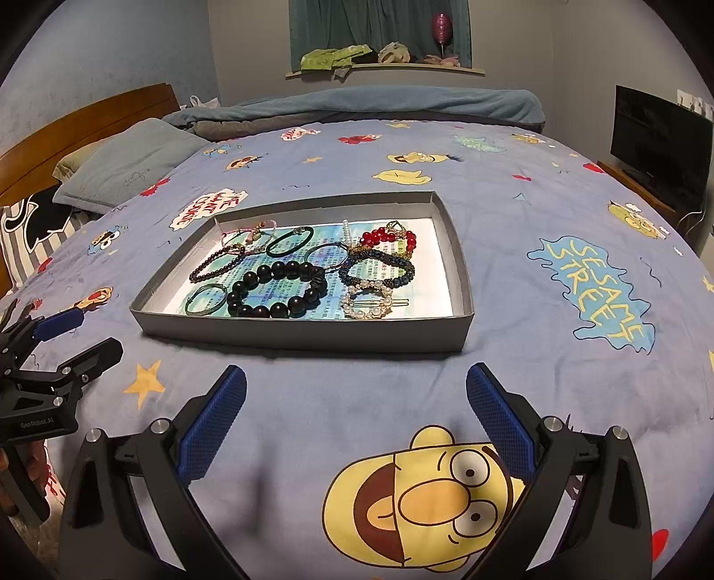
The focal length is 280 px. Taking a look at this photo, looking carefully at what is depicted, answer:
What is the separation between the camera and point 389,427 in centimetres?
14.0

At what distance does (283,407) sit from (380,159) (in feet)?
1.713

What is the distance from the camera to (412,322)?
154 mm

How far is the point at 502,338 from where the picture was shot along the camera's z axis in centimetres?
17.0

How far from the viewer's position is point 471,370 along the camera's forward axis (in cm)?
10.7

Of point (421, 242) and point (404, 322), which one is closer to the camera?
point (404, 322)

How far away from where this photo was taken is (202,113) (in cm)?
102.3

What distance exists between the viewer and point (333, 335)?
0.554 ft

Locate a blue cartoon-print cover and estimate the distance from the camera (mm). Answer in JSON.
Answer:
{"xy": [558, 357], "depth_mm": 151}

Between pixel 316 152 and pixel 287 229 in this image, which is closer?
pixel 287 229

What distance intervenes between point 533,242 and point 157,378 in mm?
394

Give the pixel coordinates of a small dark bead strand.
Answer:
(217, 264)

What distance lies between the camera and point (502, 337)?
6.71 inches

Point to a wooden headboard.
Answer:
(80,125)

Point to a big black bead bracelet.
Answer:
[277, 290]

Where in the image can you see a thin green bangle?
(206, 300)

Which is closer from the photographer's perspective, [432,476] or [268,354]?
[432,476]

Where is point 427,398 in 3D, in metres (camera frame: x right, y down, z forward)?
(0.043, 0.061, 0.147)

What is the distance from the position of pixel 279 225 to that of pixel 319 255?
9.6 cm

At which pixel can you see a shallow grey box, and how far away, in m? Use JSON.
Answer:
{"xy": [308, 333], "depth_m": 0.171}

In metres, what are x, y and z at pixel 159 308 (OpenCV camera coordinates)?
(-0.206, 0.017, 0.240)

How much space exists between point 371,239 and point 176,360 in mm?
223

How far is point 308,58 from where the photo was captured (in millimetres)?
1576
